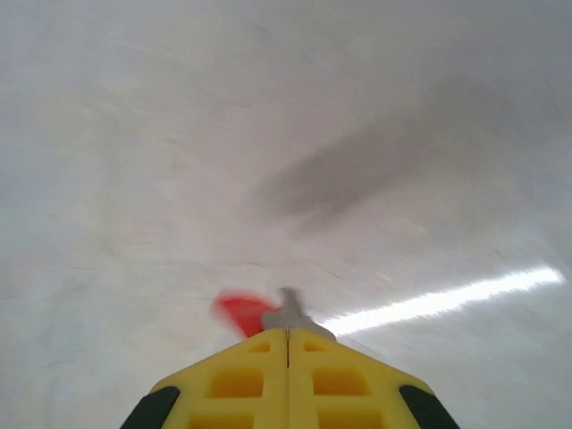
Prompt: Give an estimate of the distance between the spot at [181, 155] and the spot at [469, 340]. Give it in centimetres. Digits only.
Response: 16.5

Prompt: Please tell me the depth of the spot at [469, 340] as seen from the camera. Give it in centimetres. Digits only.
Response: 15.1

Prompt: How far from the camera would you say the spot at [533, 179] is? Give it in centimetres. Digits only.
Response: 12.6

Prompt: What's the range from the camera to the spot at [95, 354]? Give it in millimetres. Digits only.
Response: 279

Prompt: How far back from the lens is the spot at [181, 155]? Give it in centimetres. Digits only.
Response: 19.0

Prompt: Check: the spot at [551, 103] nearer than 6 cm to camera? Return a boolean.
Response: false

